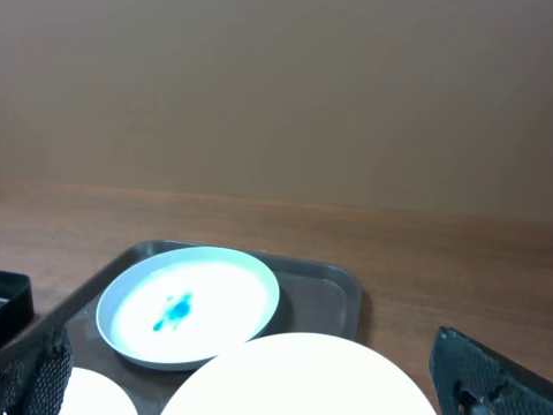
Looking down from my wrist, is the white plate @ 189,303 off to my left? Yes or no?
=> yes
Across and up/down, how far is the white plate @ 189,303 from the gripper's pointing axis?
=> left by 6.7 cm; down by 18.7 cm
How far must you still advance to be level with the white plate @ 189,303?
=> 24.5 cm
